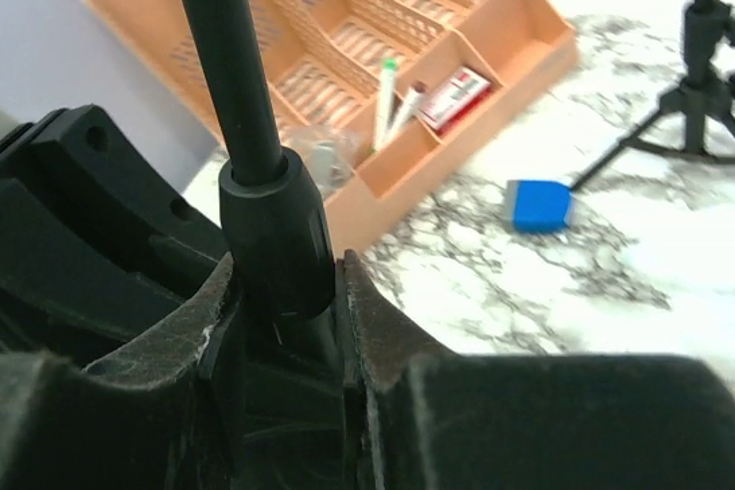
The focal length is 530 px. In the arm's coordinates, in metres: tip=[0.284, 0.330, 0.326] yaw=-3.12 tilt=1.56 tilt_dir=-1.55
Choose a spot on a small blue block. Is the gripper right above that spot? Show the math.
Small blue block: at (537, 205)
Where the gripper would land: (530, 475)
Offset right in the image ~ 0.061 m
Offset up in the image ~ 0.190 m
Image right, in the arm's axes = (cos(yaw), sin(yaw)) = (cos(-3.12), sin(-3.12)) = (-1.000, -0.022)
Image up, in the arm's axes = (-sin(yaw), cos(yaw)) = (0.022, -1.000)
Move = offset right * image right + offset up * image up = 0.061 * (-1.000, -0.022) + 0.190 * (0.022, -1.000) = (-0.057, -0.191) m
Goal = tip + move = (0.284, 0.330) + (-0.057, -0.191) = (0.227, 0.139) m
Distance to move = sqrt((-0.057)**2 + (-0.191)**2) = 0.199 m
Lined up (within 0.02 m)? 0.199 >= 0.02, so no
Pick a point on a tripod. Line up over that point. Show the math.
Tripod: at (702, 96)
Where the gripper would land: (530, 475)
Offset right in the image ~ 0.179 m
Offset up in the image ~ 0.185 m
Image right, in the arm's axes = (cos(yaw), sin(yaw)) = (cos(-3.12), sin(-3.12)) = (-1.000, -0.022)
Image up, in the arm's axes = (-sin(yaw), cos(yaw)) = (0.022, -1.000)
Move = offset right * image right + offset up * image up = 0.179 * (-1.000, -0.022) + 0.185 * (0.022, -1.000) = (-0.175, -0.189) m
Goal = tip + move = (0.284, 0.330) + (-0.175, -0.189) = (0.109, 0.141) m
Distance to move = sqrt((-0.175)**2 + (-0.189)**2) = 0.258 m
Lined up before the move (within 0.02 m)? 0.258 >= 0.02, so no
